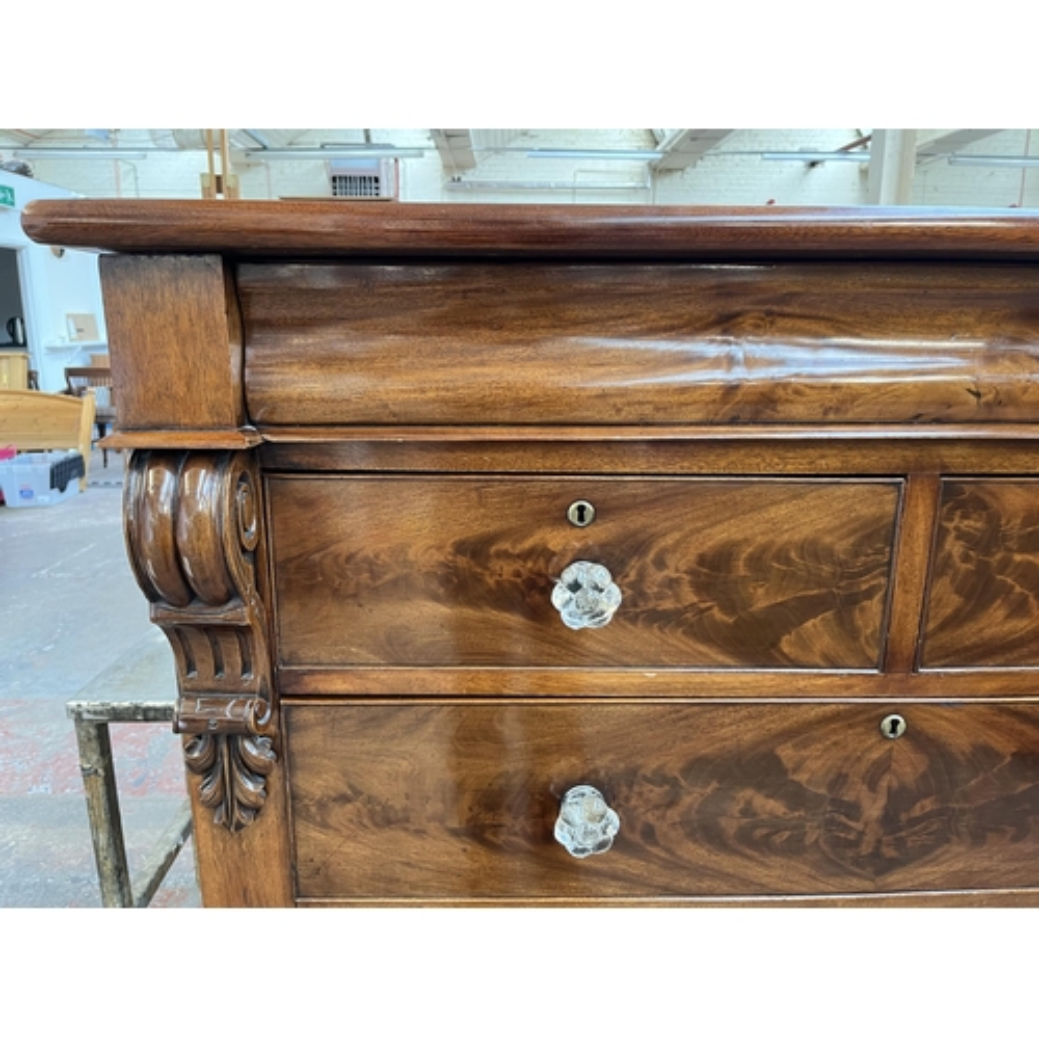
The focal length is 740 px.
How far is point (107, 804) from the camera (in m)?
1.02
